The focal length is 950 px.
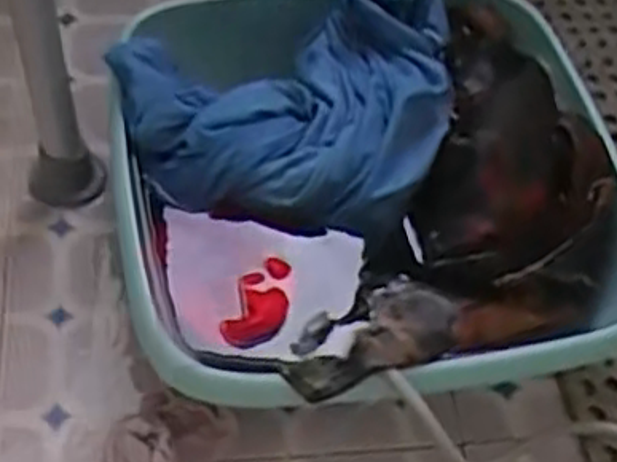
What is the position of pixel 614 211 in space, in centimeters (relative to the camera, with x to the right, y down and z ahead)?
(18.2, -1.2, 56.9)

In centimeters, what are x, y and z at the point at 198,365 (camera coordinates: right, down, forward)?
(-5.8, 7.1, 50.1)

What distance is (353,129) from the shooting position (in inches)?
21.35

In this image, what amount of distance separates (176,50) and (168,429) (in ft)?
0.782

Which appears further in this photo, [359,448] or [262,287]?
[359,448]

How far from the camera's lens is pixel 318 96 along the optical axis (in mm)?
554

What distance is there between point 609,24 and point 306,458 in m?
0.465

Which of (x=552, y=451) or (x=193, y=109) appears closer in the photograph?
(x=193, y=109)

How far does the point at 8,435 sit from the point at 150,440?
102mm

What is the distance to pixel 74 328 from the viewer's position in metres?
0.647

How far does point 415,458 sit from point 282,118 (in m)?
0.226

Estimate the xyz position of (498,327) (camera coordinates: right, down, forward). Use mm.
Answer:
(103, 53, 520)

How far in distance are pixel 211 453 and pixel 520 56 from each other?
0.320 metres

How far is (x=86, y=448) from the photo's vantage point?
1.915ft

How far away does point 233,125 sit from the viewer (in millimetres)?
538

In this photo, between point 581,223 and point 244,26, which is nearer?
point 581,223

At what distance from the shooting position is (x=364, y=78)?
0.562m

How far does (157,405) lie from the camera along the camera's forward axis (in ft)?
1.953

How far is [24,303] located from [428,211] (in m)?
0.288

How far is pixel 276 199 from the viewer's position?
0.544 m

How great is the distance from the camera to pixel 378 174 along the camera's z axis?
537mm
